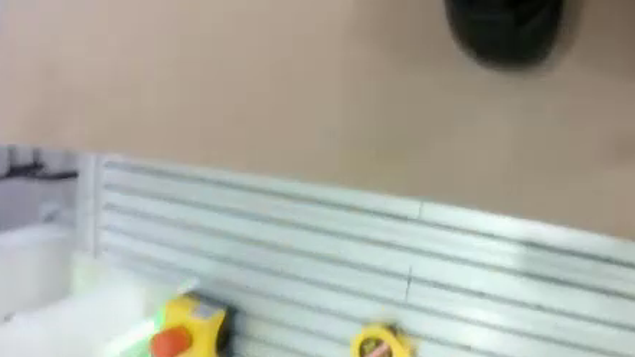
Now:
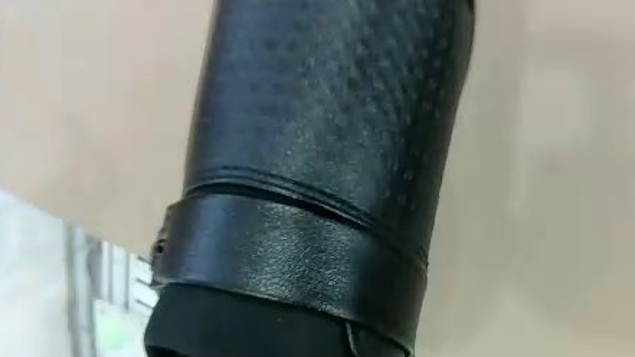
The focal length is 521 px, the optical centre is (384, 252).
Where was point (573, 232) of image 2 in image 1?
[345, 26]
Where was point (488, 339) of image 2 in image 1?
[303, 128]
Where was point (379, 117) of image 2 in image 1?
out of view
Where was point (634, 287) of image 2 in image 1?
[399, 53]
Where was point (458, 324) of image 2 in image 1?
[280, 122]
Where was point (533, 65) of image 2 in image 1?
out of view
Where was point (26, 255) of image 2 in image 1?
[41, 292]
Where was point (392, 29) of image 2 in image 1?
out of view
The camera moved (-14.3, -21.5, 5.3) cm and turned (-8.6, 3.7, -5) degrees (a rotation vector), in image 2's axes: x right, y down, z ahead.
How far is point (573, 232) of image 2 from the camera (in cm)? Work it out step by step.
In image 1: (345, 26)
Lens distortion: too large to triangulate
Depth ≈ 28.3 cm
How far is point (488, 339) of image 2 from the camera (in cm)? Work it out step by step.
In image 1: (303, 128)
Lens distortion: small
With the camera's turn undone = (303, 128) rotated by (8.6, -3.7, 5) degrees = (279, 31)
Disparity in y = 31 - 339 = -308 px
Pixels from centre = 31 - 252 = -221 px
Depth = (focal length · move down - pixels from centre · move ahead) / disparity = (521 · (-21.5) - (-221) · 5.3) / (-308) = (-11201.5 - (-1171.3)) / (-308) = -10030.2 / (-308) = 32.6 cm
